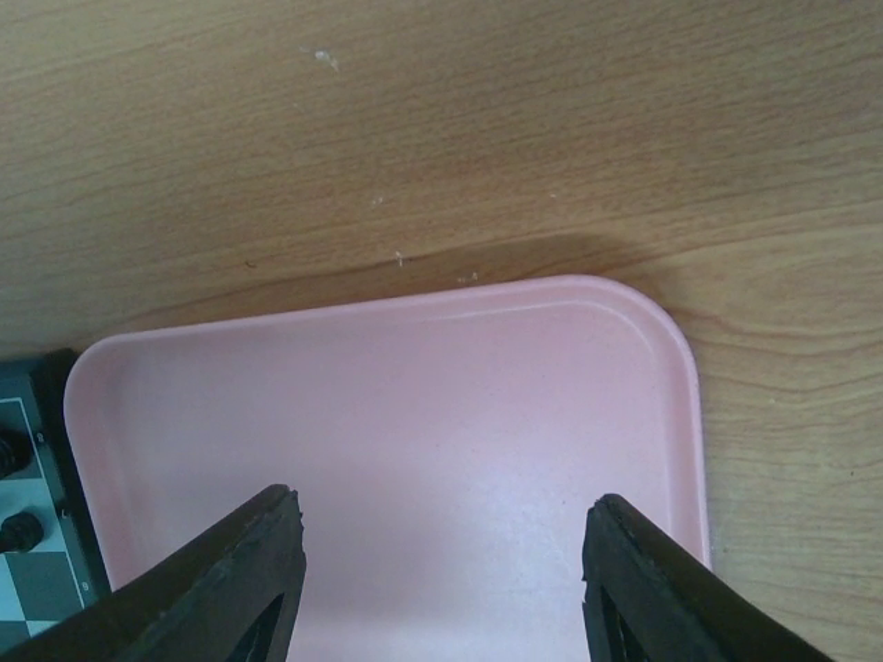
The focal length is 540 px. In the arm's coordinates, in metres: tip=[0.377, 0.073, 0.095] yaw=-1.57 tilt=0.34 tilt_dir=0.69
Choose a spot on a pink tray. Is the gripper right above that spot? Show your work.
Pink tray: pixel (449, 428)
Spot straight below the gripper: (505, 387)
Gap right in the picture ≈ -0.019 m
Gap up in the picture ≈ -0.016 m
Picture right, in the arm's axes = (cos(yaw), sin(yaw)) = (cos(-1.57), sin(-1.57)) = (0.001, -1.000)
Picture up, in the arm's axes = (-sin(yaw), cos(yaw)) = (1.000, 0.001)
Move = gap right × picture right + gap up × picture up = -0.019 × (0.001, -1.000) + (-0.016) × (1.000, 0.001) = (-0.016, 0.019) m
Target = tip + move = (0.377, 0.073) + (-0.016, 0.019) = (0.361, 0.092) m
Distance to move = √((-0.016)² + 0.019²) = 0.025 m
Lined up (within 0.02 m)? 0.025 ≥ 0.02, so no
